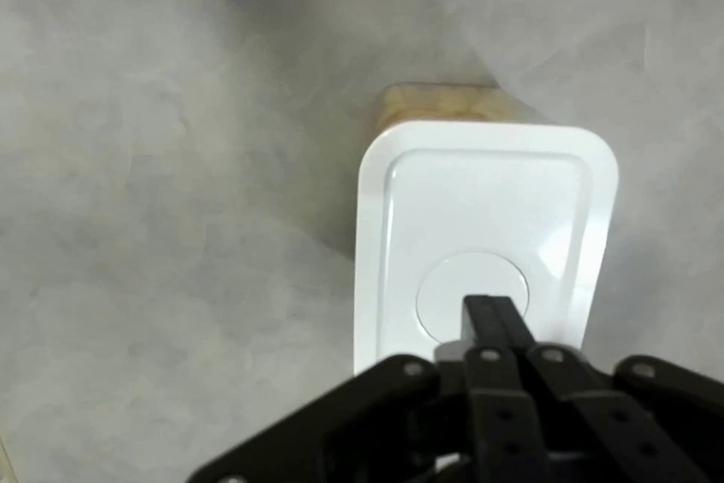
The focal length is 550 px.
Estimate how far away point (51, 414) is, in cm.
47.9
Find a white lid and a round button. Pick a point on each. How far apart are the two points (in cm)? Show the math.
White lid: pixel (488, 194), depth ≈ 22.7 cm
Round button: pixel (474, 273), depth ≈ 24.2 cm
Gap in the image plane ≈ 3.3 cm
Depth gap = 24.2 - 22.7 = 1.5 cm
Distance = √(gap in the image plane² + depth gap²) = √(3.3² + 1.5²) = 3.6 cm
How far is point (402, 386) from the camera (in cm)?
11.3
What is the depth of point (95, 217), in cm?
39.5
